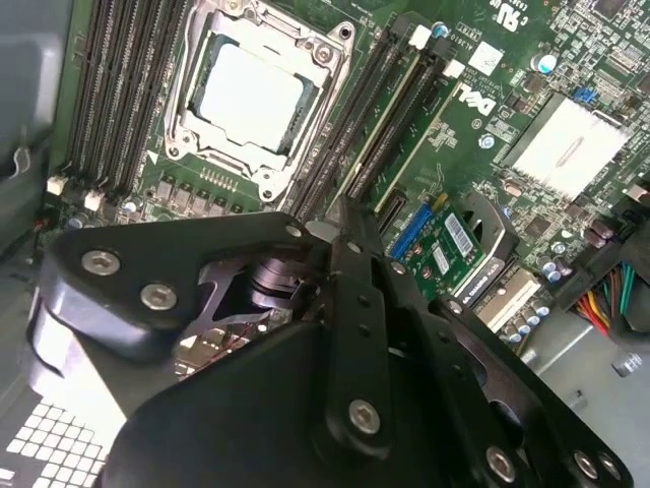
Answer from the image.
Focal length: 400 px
* **the spot at pixel x=192, y=92 depth value:** 20.0 cm
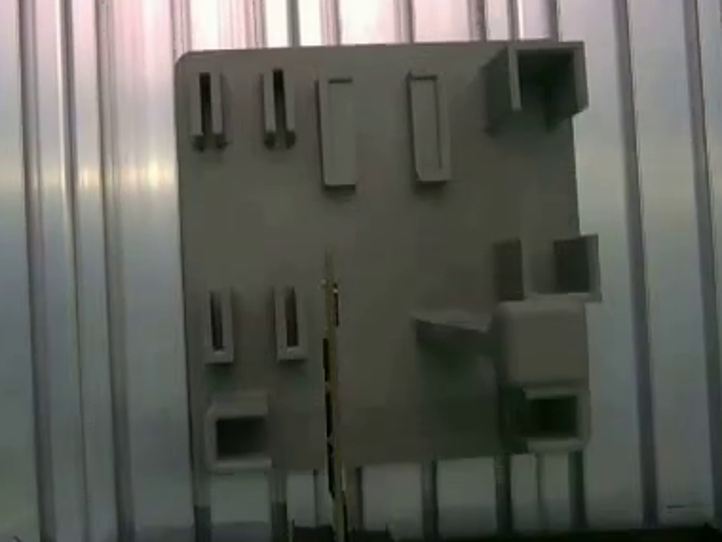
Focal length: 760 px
* **the spot at pixel x=274, y=54 depth value:** 38.8 cm
